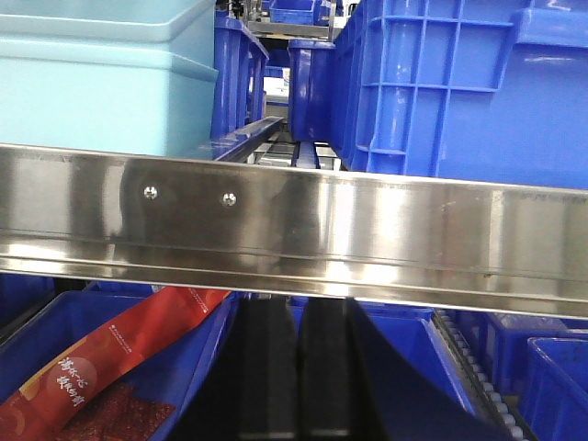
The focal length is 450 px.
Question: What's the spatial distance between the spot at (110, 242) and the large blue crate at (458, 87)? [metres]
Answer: 0.282m

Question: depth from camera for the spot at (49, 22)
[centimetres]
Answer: 40.3cm

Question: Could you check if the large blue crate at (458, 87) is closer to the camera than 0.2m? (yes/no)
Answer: no

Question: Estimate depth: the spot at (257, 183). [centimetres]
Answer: 32.1cm

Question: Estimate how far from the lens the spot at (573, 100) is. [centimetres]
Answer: 35.3cm

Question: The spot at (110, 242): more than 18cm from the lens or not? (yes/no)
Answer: yes

